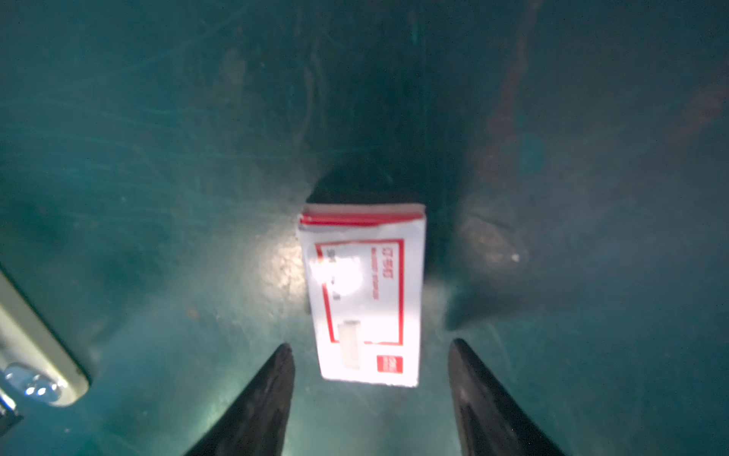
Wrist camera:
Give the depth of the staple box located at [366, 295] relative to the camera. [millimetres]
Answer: approximately 81 mm
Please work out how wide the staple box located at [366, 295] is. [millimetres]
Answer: approximately 37 mm
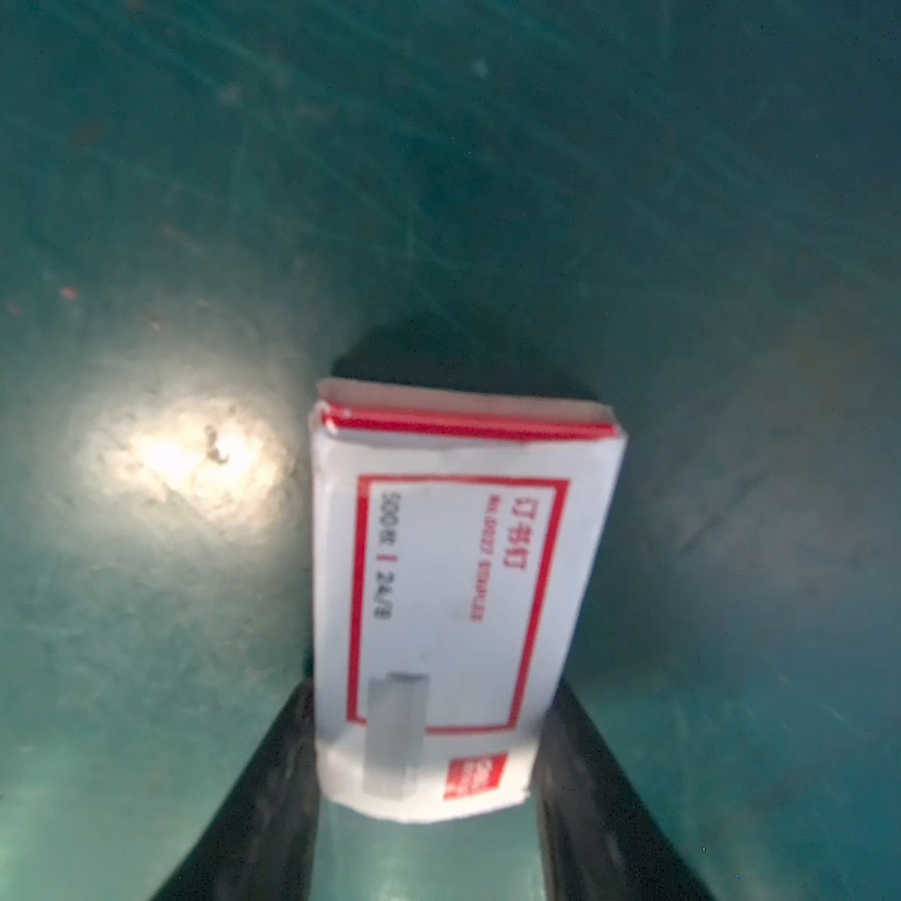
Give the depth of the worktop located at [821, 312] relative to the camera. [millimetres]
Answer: approximately 63 mm
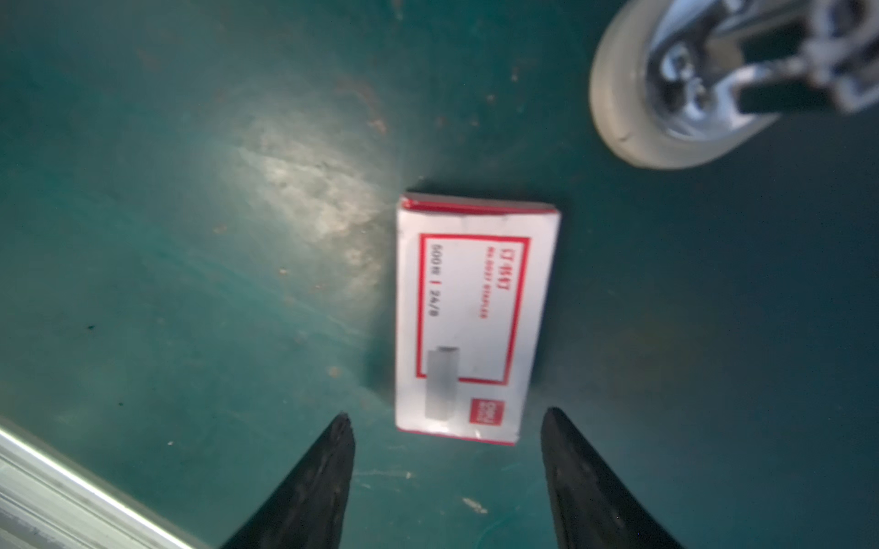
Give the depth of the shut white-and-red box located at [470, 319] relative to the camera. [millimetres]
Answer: approximately 82 mm
